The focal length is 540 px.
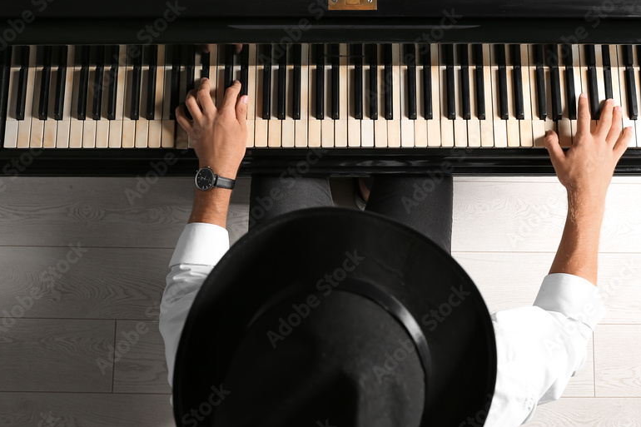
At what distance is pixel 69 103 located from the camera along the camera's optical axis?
1303 millimetres

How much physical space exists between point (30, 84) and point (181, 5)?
1.46 feet

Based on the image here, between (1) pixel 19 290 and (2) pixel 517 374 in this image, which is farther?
(1) pixel 19 290

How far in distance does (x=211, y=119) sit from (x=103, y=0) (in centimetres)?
32

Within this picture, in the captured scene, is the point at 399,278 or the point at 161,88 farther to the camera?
the point at 161,88

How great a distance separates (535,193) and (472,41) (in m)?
0.83

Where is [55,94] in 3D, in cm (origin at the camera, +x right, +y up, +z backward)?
(-62, 28, -130)

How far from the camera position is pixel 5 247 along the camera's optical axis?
186 cm

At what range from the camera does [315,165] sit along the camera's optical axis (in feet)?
4.34

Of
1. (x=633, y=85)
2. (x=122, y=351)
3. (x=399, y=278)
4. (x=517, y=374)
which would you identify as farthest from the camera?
(x=122, y=351)

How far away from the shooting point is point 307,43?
115 cm

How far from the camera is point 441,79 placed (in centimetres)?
125

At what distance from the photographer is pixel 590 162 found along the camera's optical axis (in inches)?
47.7

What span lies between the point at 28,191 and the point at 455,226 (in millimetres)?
1428

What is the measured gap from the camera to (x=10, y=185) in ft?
6.15

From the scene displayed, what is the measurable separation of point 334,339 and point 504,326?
50 centimetres

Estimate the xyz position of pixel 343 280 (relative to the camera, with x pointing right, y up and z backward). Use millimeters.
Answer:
(31, -88, -716)

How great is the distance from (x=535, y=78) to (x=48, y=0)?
1.08 meters

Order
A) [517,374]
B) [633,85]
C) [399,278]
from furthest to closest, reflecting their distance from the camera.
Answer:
[633,85] → [517,374] → [399,278]

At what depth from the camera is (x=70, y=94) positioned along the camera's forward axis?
1.30 metres

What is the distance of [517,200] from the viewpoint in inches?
70.1

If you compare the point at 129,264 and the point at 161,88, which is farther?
the point at 129,264

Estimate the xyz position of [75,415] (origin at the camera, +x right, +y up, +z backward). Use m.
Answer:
(-0.78, -0.64, -1.81)
